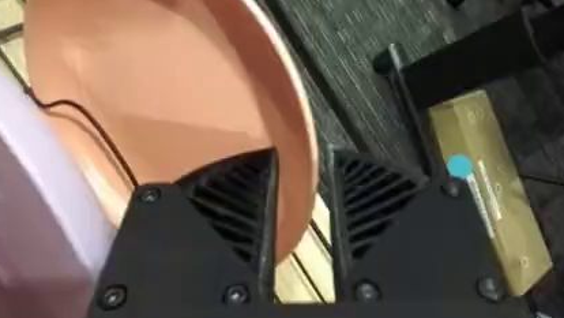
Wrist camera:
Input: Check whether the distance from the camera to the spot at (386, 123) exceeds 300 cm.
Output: no
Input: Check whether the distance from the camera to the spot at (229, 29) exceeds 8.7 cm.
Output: yes
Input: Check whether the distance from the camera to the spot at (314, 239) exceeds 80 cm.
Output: no
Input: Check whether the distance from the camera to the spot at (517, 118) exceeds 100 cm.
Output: yes
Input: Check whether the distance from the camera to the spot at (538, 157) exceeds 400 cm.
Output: no
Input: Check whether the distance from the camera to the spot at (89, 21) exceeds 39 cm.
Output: no
